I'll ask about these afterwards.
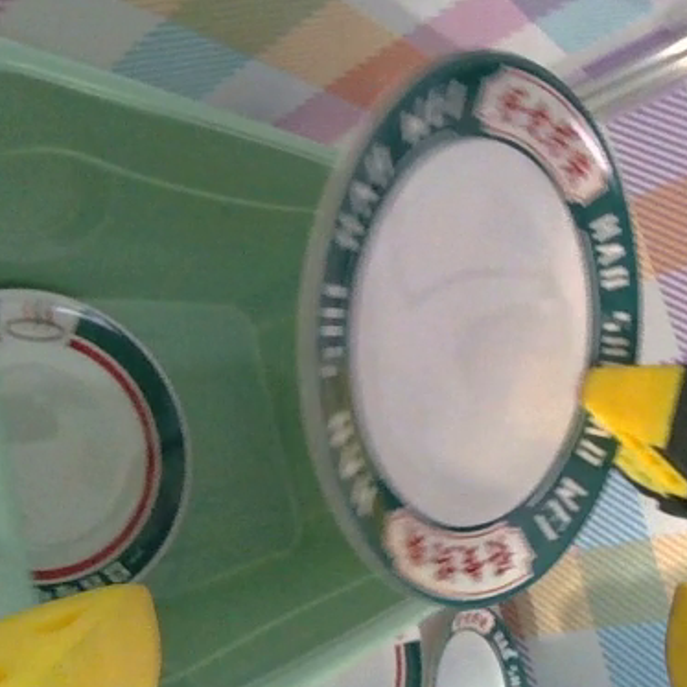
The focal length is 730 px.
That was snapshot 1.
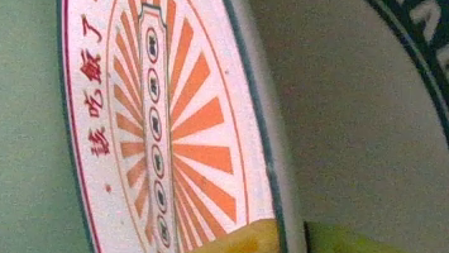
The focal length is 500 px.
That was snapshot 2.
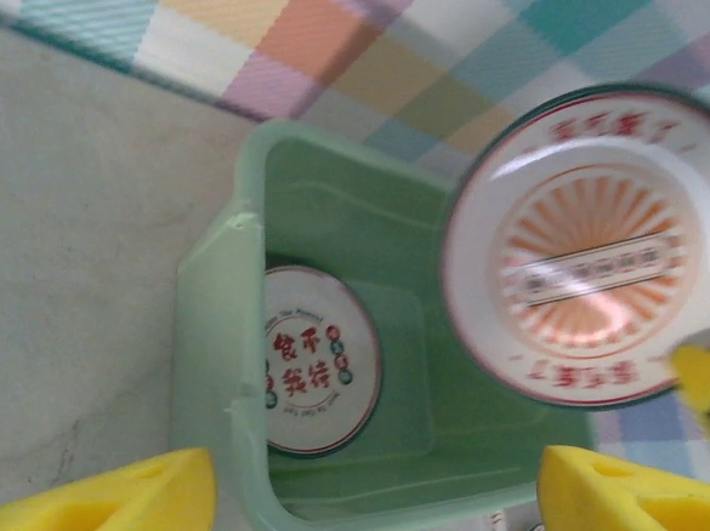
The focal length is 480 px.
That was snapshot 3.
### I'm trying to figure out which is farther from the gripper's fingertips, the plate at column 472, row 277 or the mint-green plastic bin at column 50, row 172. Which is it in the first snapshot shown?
mint-green plastic bin

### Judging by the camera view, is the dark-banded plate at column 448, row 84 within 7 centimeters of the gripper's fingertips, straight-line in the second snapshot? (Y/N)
Y

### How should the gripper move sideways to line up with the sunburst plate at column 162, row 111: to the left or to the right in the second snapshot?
left

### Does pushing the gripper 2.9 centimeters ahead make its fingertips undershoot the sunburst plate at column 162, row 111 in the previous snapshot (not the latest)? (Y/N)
Y

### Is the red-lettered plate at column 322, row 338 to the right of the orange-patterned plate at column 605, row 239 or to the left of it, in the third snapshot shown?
left

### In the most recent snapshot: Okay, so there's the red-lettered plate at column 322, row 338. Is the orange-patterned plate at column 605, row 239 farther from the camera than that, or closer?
closer

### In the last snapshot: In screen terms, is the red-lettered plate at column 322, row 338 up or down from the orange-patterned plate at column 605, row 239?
down

